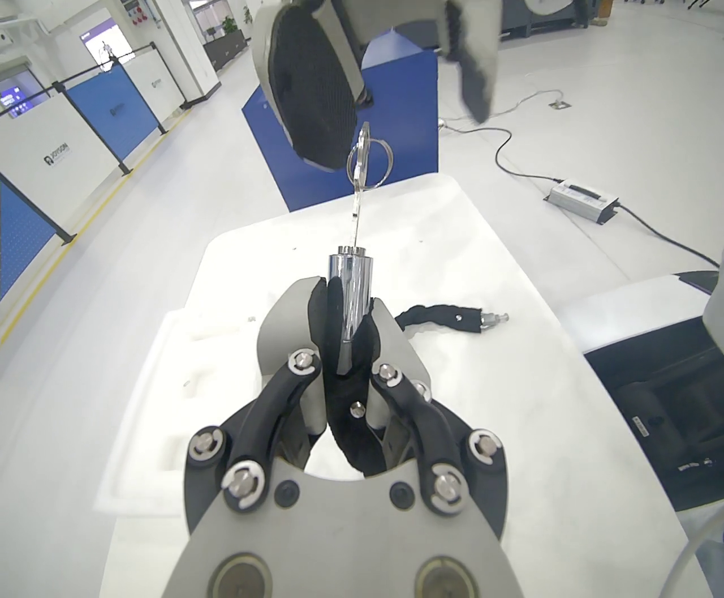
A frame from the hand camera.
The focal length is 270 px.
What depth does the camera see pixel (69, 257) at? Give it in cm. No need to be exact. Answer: Estimated at 231 cm.
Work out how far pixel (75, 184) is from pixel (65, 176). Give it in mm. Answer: Looks like 113 mm.
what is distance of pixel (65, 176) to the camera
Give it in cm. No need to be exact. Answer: 260 cm.
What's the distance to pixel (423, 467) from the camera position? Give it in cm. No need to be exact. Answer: Looks like 6 cm.
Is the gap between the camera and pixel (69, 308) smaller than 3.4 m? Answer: yes
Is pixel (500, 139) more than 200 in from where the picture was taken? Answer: no
